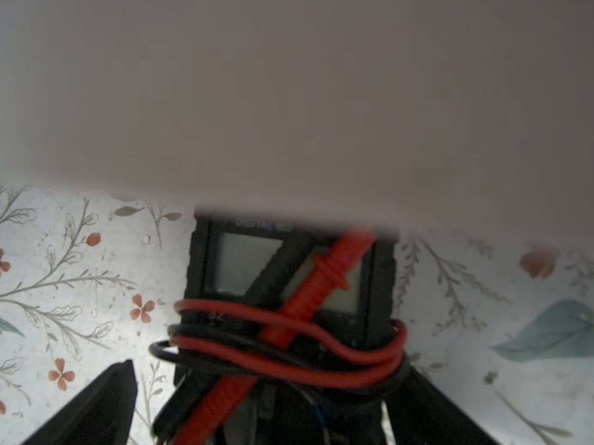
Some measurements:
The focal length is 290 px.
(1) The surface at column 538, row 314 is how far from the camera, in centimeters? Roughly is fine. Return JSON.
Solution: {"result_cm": 12}
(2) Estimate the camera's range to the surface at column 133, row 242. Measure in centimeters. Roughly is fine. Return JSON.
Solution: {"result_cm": 13}
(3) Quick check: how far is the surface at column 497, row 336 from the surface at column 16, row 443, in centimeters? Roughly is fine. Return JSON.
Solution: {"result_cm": 23}
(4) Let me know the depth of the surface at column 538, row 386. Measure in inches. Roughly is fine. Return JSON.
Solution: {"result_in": 5}
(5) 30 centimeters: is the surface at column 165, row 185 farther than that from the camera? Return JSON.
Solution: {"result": false}
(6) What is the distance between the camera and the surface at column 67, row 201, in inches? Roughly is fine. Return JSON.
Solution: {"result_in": 5}
